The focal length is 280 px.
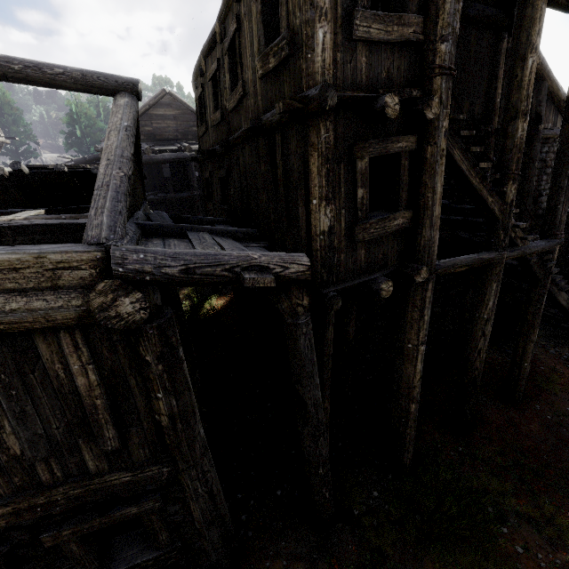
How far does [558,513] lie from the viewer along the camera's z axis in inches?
238

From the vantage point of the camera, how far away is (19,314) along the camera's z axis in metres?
2.84

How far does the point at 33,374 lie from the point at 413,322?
6.05 meters

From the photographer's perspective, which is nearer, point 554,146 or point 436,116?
point 436,116

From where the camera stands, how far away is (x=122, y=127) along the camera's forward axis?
5.19 metres

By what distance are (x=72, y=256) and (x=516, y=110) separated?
7.80m

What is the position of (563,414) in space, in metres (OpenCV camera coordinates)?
(8.27, 3.86, 8.44)

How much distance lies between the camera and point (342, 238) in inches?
186

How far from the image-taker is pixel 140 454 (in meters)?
3.83

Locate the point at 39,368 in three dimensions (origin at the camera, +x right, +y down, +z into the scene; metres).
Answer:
(-2.70, 0.93, 3.14)

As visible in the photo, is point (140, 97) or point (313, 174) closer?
point (313, 174)

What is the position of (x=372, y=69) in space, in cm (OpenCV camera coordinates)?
(132, -320, 424)

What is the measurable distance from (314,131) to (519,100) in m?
4.49

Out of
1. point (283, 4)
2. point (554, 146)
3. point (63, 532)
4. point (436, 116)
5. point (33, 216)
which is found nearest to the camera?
point (63, 532)

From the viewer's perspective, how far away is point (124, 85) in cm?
607

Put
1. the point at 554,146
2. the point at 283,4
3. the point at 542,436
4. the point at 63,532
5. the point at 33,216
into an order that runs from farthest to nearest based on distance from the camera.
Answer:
the point at 554,146
the point at 542,436
the point at 33,216
the point at 283,4
the point at 63,532

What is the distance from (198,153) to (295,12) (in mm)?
5860

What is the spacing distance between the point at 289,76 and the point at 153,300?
3958mm

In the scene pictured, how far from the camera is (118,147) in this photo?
4.72 meters

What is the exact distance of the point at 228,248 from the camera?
4504mm

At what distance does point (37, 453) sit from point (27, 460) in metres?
0.12

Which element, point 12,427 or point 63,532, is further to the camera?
point 63,532

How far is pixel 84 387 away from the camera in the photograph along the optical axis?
3.29 meters
